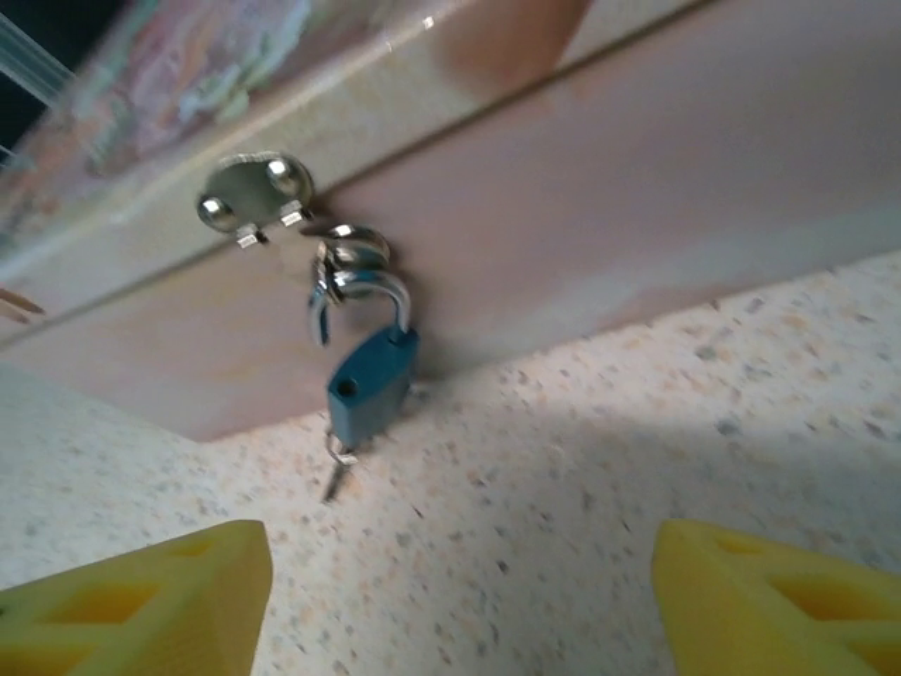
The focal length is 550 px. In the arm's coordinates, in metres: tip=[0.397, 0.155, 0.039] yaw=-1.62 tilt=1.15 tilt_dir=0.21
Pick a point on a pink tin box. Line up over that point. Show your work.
Pink tin box: pixel (606, 185)
Where the gripper would land: (530, 582)
Offset right in the image ≈ 0.039 m
Offset up in the image ≈ 0.053 m
Image right, in the arm's axes = (cos(yaw), sin(yaw)) = (cos(-1.62), sin(-1.62)) = (-0.049, -0.999)
Image up, in the arm's axes = (-sin(yaw), cos(yaw)) = (0.999, -0.049)
Move = offset right × image right + offset up × image up = 0.039 × (-0.049, -0.999) + 0.053 × (0.999, -0.049) = (0.051, -0.042) m
Target = tip + move = (0.397, 0.155) + (0.051, -0.042) = (0.448, 0.113) m
Distance to move = √(0.051² + (-0.042)²) = 0.066 m
Lined up to begin with (within 0.02 m)? 0.066 ≥ 0.02, so no
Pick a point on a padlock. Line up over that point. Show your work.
Padlock: pixel (373, 385)
Where the gripper would land: (530, 582)
Offset right in the image ≈ -0.020 m
Offset up in the image ≈ 0.037 m
Image right, in the arm's axes = (cos(yaw), sin(yaw)) = (cos(-1.62), sin(-1.62)) = (-0.049, -0.999)
Image up, in the arm's axes = (-sin(yaw), cos(yaw)) = (0.999, -0.049)
Move = offset right × image right + offset up × image up = -0.020 × (-0.049, -0.999) + 0.037 × (0.999, -0.049) = (0.038, 0.018) m
Target = tip + move = (0.397, 0.155) + (0.038, 0.018) = (0.435, 0.173) m
Distance to move = √(0.038² + 0.018²) = 0.042 m
Lined up to begin with (within 0.02 m)? 0.042 ≥ 0.02, so no
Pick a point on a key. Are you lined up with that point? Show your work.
Key: pixel (335, 472)
Where the gripper would land: (530, 582)
Offset right in the image ≈ -0.056 m
Offset up in the image ≈ 0.035 m
Image right, in the arm's axes = (cos(yaw), sin(yaw)) = (cos(-1.62), sin(-1.62)) = (-0.049, -0.999)
Image up, in the arm's axes = (-sin(yaw), cos(yaw)) = (0.999, -0.049)
Move = offset right × image right + offset up × image up = -0.056 × (-0.049, -0.999) + 0.035 × (0.999, -0.049) = (0.038, 0.054) m
Target = tip + move = (0.397, 0.155) + (0.038, 0.054) = (0.435, 0.209) m
Distance to move = √(0.038² + 0.054²) = 0.066 m
Lined up (within 0.02 m)? 0.066 ≥ 0.02, so no
